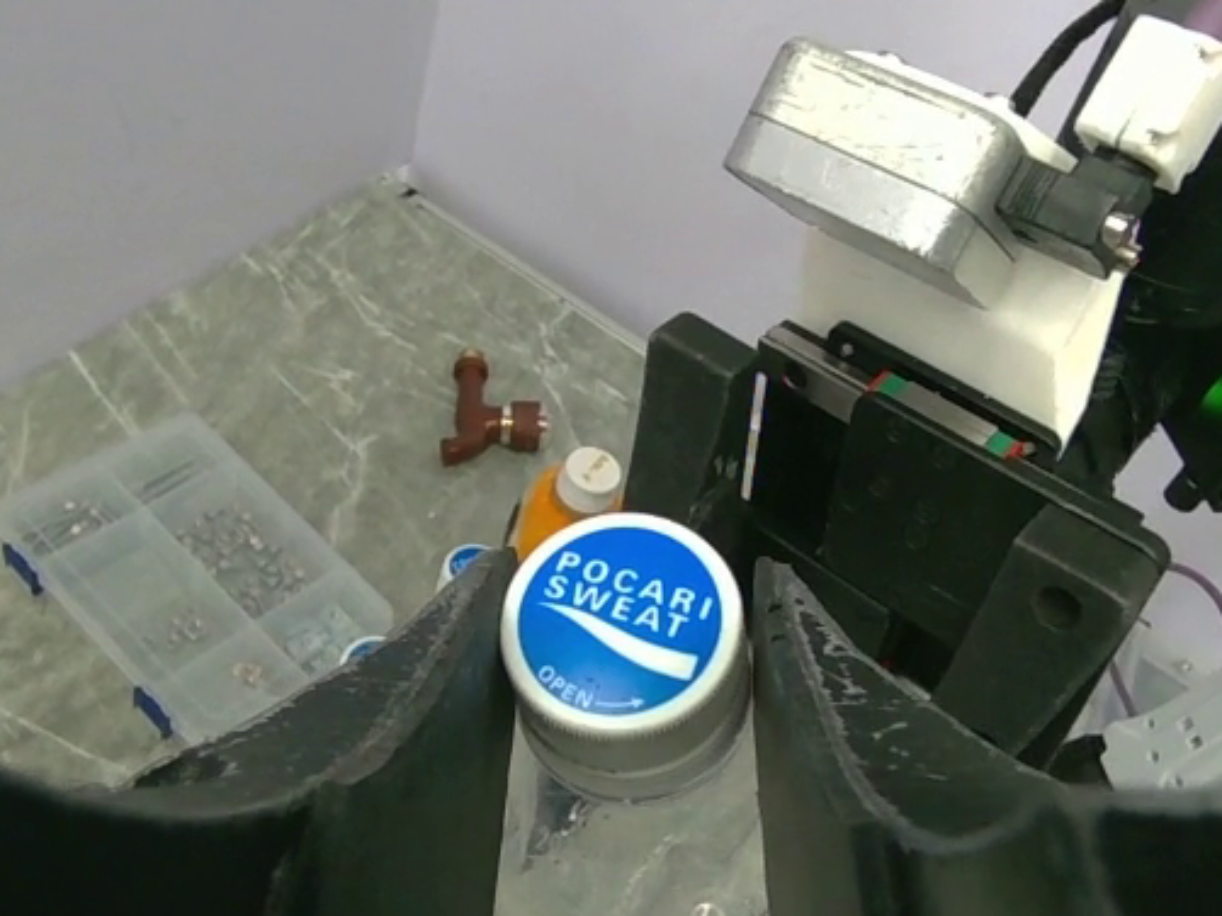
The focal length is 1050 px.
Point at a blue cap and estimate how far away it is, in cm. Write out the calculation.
Position in the image: (623, 618)
Edges: (607, 513), (643, 798)
Size in pixels = √((643 − 607)² + (798 − 513)²) = 287 px
Physical size ≈ 3.5 cm
Depth = focal length × physical size / size in pixels = 1050 × 3.5 / 287 = 12.8 cm
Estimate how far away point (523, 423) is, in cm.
79.1
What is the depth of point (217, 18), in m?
0.68
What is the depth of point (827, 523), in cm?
22.0
